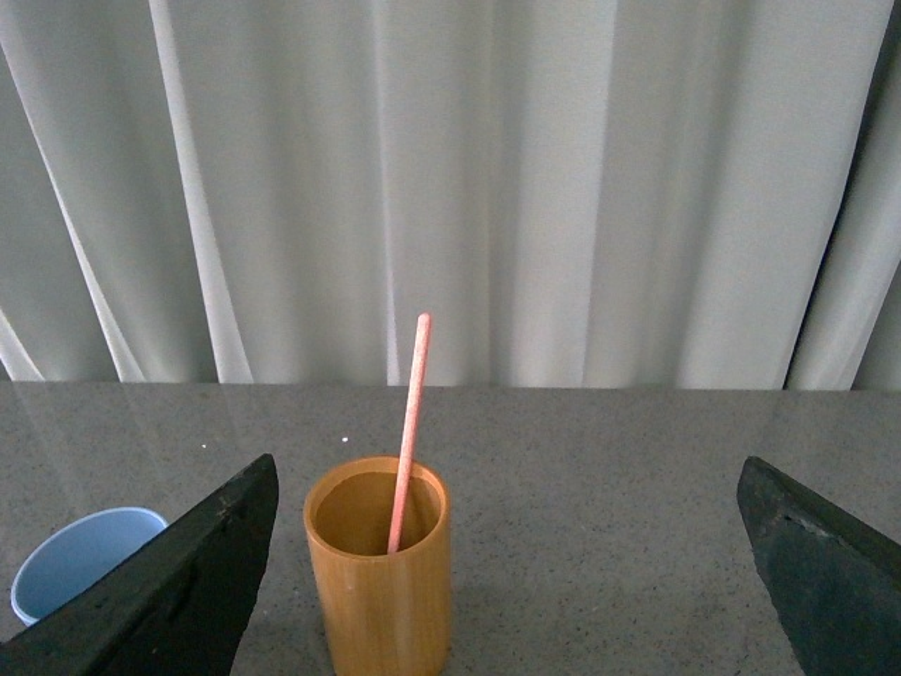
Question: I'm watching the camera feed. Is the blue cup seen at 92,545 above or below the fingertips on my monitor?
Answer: below

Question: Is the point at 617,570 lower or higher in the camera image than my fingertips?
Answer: lower

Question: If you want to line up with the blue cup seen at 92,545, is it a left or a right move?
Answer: left

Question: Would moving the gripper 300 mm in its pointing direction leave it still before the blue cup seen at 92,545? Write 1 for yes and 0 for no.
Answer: 0

